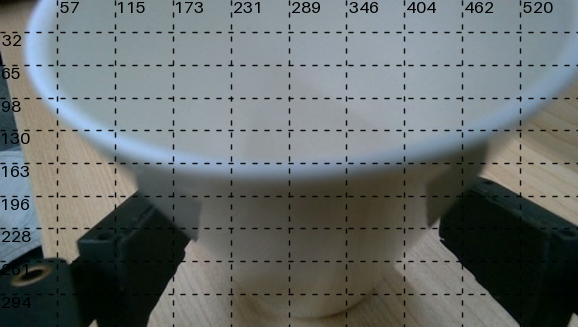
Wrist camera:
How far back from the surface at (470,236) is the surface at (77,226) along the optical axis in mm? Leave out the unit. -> 58
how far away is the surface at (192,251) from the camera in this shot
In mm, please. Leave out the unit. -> 125
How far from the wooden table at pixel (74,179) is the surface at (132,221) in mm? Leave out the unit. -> 114
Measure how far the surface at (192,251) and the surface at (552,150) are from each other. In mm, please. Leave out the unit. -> 175
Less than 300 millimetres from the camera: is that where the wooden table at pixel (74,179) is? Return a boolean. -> True
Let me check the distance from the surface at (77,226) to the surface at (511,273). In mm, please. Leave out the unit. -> 163
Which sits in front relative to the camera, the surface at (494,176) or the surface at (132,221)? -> surface at (132,221)
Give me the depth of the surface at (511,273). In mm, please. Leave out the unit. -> 66
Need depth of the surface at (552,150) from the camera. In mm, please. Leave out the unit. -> 142
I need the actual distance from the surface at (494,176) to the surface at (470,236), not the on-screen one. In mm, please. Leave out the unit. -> 78
